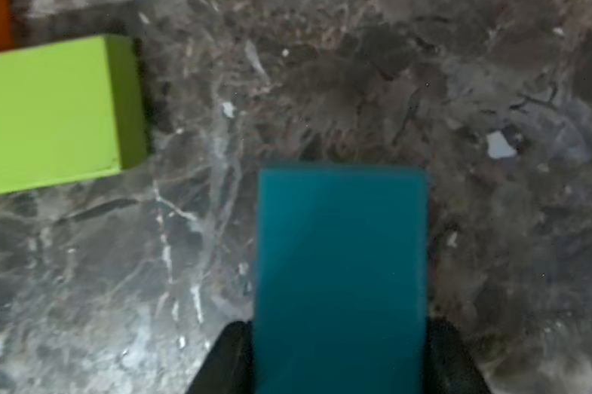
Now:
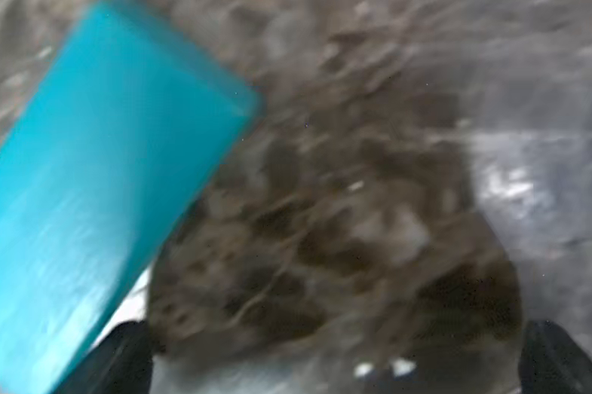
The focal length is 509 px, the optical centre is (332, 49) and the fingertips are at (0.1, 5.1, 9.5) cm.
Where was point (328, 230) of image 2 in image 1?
[520, 362]
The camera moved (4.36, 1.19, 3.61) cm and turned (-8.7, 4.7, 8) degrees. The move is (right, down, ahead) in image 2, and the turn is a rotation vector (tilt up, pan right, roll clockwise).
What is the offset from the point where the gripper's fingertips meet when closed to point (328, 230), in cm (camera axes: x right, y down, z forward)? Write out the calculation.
In image 1: (520, 362)
Lens distortion: small
Corrected for the turn = (520, 362) rotated by (8.7, -4.7, -8) degrees = (495, 234)
Disparity in x = 495 - 328 = 167 px
Pixels from centre = 495 - 332 = 163 px
Depth = (focal length · move right - pixels from centre · move ahead) / disparity = (509 · 4.36 - 163 · 3.61) / 167 = (2219.24 - 588.43) / 167 = 1630.81 / 167 = 9.8 cm
Right of the camera ≈ -0.1 cm
Down from the camera ≈ 3.2 cm
Offset = (right, down, depth) - fingertips = (-0.1, 3.2, 9.8) - (0.1, 5.1, 9.5) = (-0.2, -1.9, 0.3) cm
If I closed now, would that point be between the fingertips? maybe
